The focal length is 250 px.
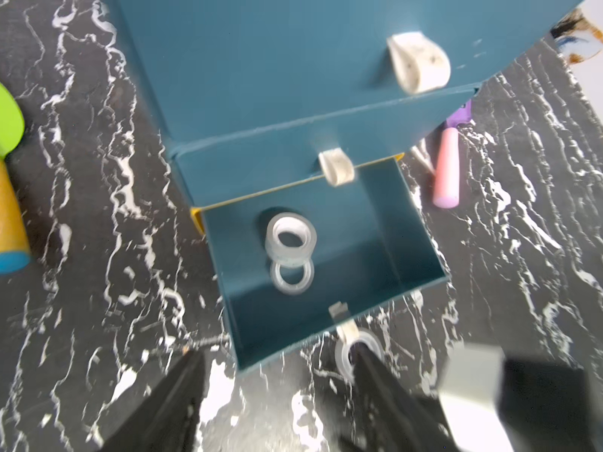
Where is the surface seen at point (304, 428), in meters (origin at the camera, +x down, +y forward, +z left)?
(0.163, 0.222, -0.001)

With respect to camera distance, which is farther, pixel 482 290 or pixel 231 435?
pixel 482 290

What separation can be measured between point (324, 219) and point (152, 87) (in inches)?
8.38

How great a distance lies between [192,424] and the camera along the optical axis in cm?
8.9

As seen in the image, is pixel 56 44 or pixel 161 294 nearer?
pixel 161 294

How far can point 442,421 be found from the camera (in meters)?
0.182

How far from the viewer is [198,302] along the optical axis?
22.4 centimetres

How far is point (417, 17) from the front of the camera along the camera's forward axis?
0.290 ft

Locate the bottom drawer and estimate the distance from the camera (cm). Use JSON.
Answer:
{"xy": [366, 251], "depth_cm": 27.5}

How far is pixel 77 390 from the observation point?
7.31 inches

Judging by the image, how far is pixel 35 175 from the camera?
0.214m

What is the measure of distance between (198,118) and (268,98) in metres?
0.028

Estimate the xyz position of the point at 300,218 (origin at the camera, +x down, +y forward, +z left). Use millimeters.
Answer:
(-7, 242, 2)

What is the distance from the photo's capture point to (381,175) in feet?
0.858

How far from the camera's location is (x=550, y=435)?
10.6 centimetres

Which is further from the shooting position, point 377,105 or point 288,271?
point 288,271

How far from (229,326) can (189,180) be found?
0.368 ft

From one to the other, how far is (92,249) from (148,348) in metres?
0.096
